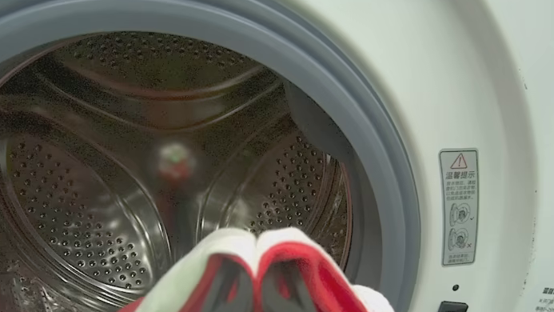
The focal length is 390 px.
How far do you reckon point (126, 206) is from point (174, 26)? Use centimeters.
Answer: 37.1
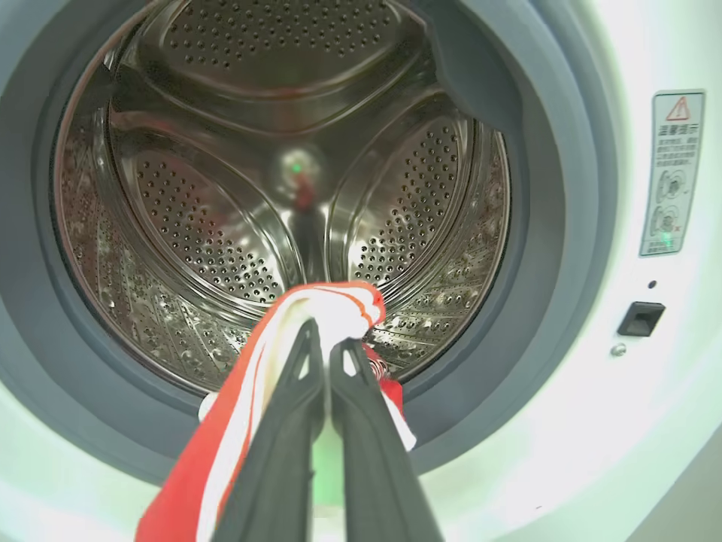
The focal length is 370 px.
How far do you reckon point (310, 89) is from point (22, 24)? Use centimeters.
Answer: 28.9
